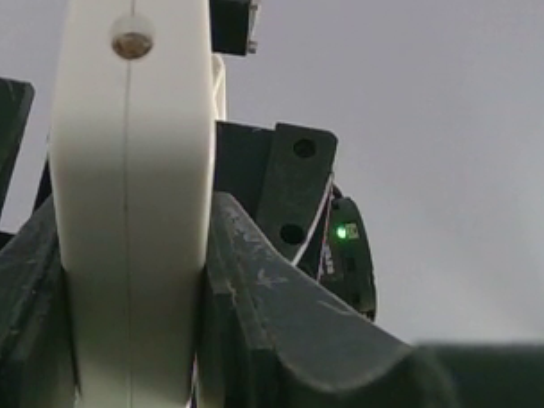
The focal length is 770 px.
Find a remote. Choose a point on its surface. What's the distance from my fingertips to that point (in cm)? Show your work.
Where the fingertips would meet: at (146, 205), depth ≈ 14.9 cm
Remote: at (133, 190), depth ≈ 9.6 cm
Forward = object depth - fingertip depth = 9.6 - 14.9 = -5.3 cm
Right of the fingertips ≈ -0.1 cm
Down from the fingertips ≈ -0.8 cm
Straight-line distance = √(forward² + right² + down²) = √((-5.3)² + (-0.1)² + (-0.8)²) = 5.4 cm
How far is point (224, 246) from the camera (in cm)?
11.4
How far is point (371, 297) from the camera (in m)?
0.316
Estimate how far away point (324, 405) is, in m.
0.049
